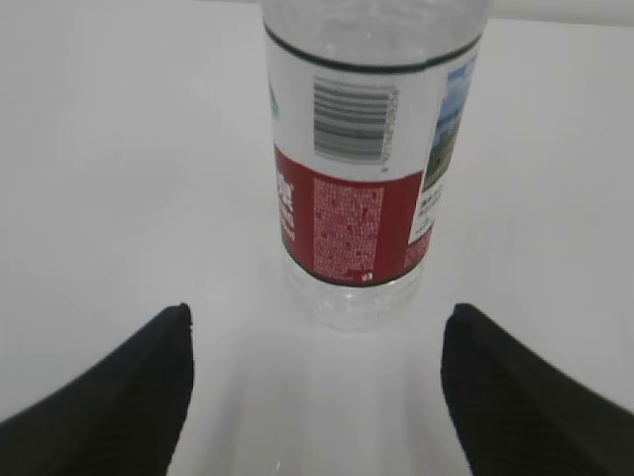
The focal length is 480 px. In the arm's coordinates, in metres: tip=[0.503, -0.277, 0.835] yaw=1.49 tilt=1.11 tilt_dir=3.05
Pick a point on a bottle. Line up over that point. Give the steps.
Bottle: pixel (363, 169)
Where the gripper would land: (309, 422)
Error right in the image ≈ 0.014 m
Error up in the image ≈ 0.044 m
Image right, in the arm's axes = (cos(yaw), sin(yaw)) = (cos(1.49), sin(1.49)) = (0.081, 0.997)
Image up, in the arm's axes = (-sin(yaw), cos(yaw)) = (-0.997, 0.081)
Move = error right × image right + error up × image up = 0.014 × (0.081, 0.997) + 0.044 × (-0.997, 0.081) = (-0.043, 0.018) m
Target = tip + move = (0.503, -0.277) + (-0.043, 0.018) = (0.460, -0.259) m
Distance to move = √((-0.043)² + 0.018²) = 0.047 m
Lined up to begin with (within 0.02 m)? 0.047 ≥ 0.02, so no
